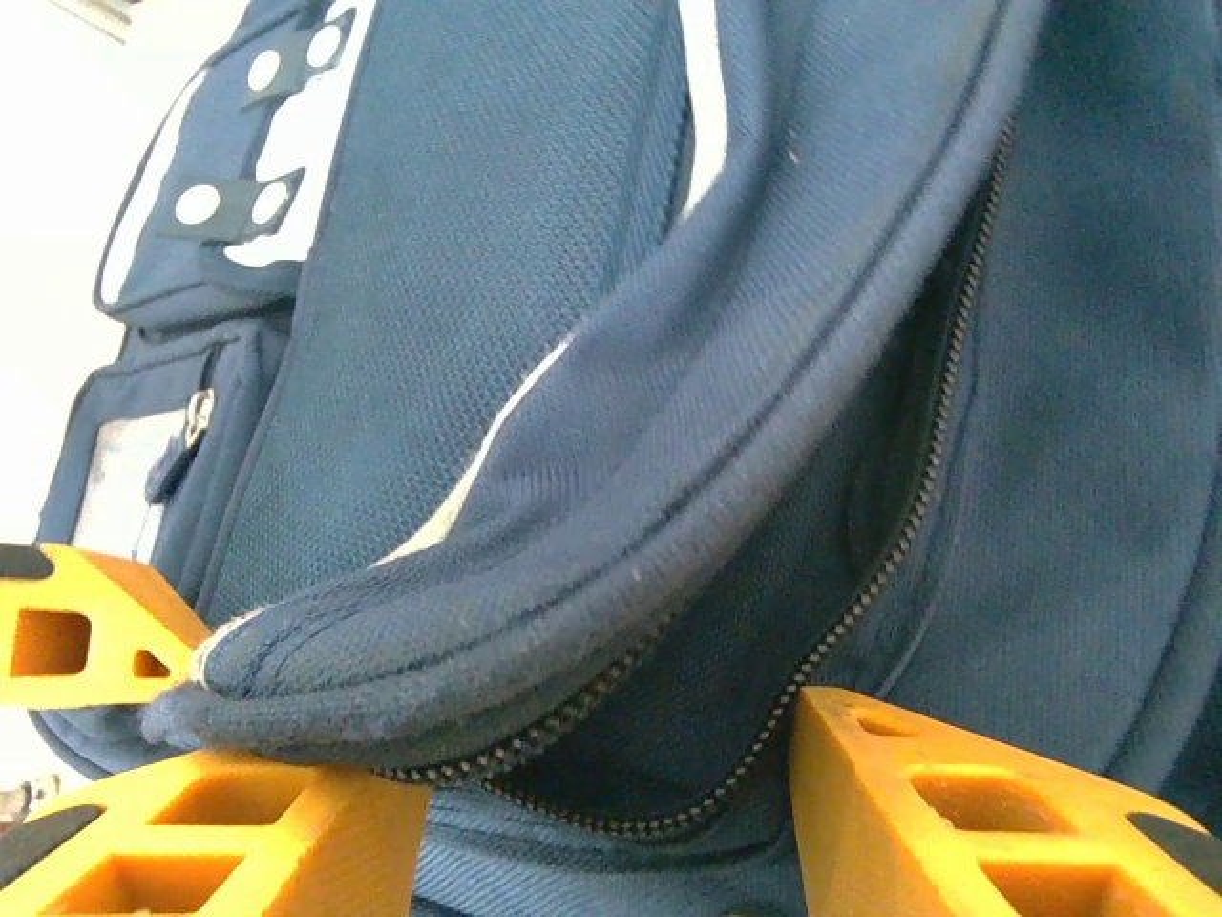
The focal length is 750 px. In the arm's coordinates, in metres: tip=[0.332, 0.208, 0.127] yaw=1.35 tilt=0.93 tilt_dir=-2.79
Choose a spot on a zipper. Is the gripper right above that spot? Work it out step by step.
Zipper: pixel (482, 768)
Spot straight below the gripper: (623, 740)
Error right in the picture ~ 0.006 m (measured in the arm's xy plane; from this camera angle, the point appears left of the landing spot)
Error up in the picture ~ -0.001 m
Picture right, in the arm's axes = (cos(yaw), sin(yaw)) = (cos(1.35), sin(1.35)) = (0.219, 0.976)
Picture up, in the arm's axes = (-sin(yaw), cos(yaw)) = (-0.976, 0.219)
Move = error right * picture right + error up * picture up = 0.006 * (0.219, 0.976) + (-0.001) * (-0.976, 0.219) = (0.002, 0.006) m
Goal = tip + move = (0.332, 0.208) + (0.002, 0.006) = (0.334, 0.214) m
Distance to move = sqrt(0.002**2 + 0.006**2) = 0.006 m
Lined up (within 0.02 m)? 0.006 < 0.02, so yes
